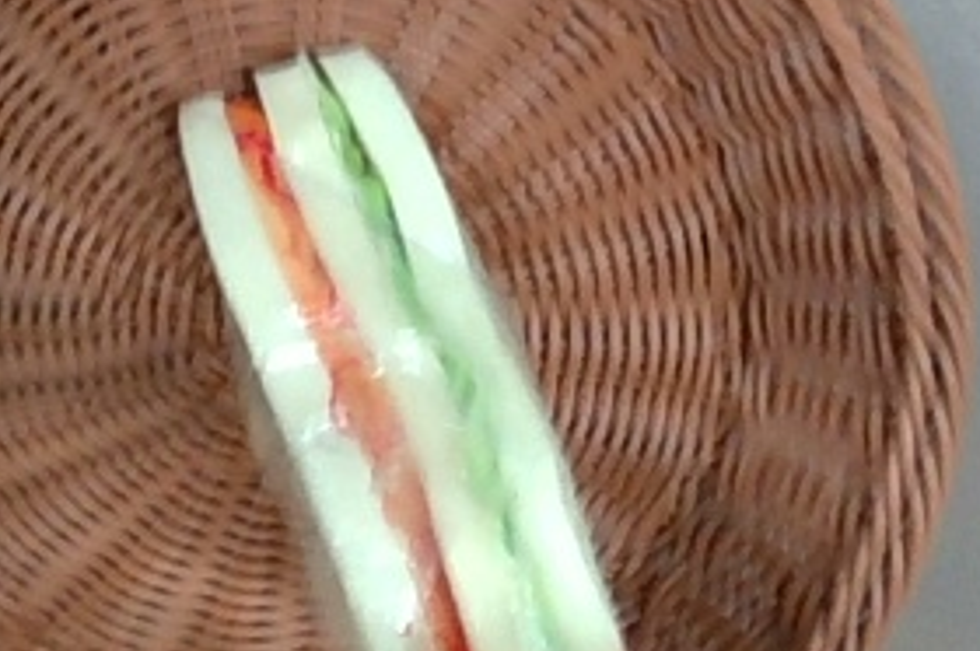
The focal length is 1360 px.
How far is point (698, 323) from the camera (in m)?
0.332
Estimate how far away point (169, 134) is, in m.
0.321
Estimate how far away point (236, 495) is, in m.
0.339
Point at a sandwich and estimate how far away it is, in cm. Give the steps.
Location: (435, 495)
Opposite edges: (285, 456), (530, 371)
Size in the image = √((530 − 285)² + (456 − 371)²) = 259 px
Actual size ≈ 5.0 cm
Distance from the camera = focal length × actual size / size in the image = 1360 × 5.0 / 259 = 26.3 cm
